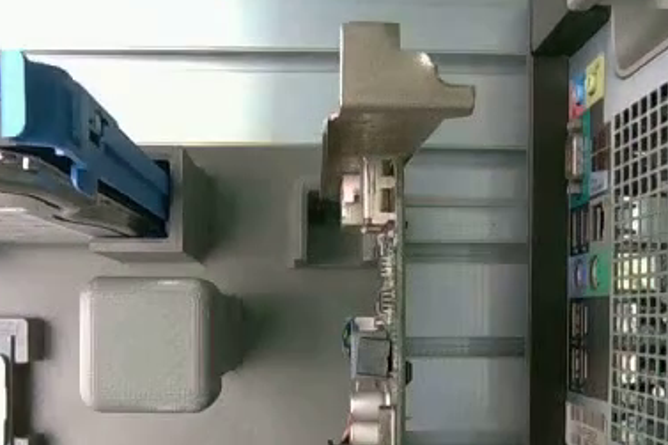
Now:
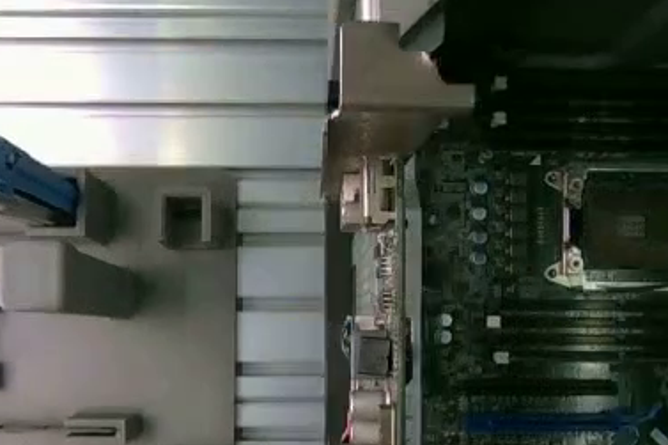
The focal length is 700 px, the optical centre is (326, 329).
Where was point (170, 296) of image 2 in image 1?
[296, 337]
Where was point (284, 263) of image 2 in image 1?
[459, 287]
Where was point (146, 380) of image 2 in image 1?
out of view
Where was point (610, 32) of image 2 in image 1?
out of view
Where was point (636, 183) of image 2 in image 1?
out of view
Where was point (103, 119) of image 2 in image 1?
[193, 77]
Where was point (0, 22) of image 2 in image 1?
out of view
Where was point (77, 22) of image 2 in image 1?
out of view
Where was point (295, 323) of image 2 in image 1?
[474, 375]
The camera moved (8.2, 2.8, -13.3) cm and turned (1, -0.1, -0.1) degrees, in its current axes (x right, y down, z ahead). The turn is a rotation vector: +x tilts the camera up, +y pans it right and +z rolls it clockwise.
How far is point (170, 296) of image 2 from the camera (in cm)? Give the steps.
Match in image 1: (296, 337)
Lens distortion: small
With the camera's turn undone = (296, 337) rotated by (-1, 0.1, 0.1) degrees = (297, 349)
Shift in x = 297 - 170 = 127 px
Pixels from centre = 297 - 326 = -29 px
Depth = (focal length * move right - pixels from centre * move ahead) / shift = (700 * 8.2 - (-29) * (-13.3)) / 127 = (5740 - 385.7) / 127 = 5354.3 / 127 = 42.2 cm
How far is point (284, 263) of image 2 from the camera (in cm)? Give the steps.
Match in image 1: (459, 287)
Lens distortion: small
With the camera's turn undone = (459, 287) rotated by (-1, 0.1, 0.1) degrees = (460, 299)
Shift in x = 460 - 284 = 176 px
Pixels from centre = 460 - 326 = 134 px
Depth = (focal length * move right - pixels from centre * move ahead) / shift = (700 * 8.2 - 134 * (-13.3)) / 176 = (5740 - (-1782.2)) / 176 = 7522.2 / 176 = 42.7 cm
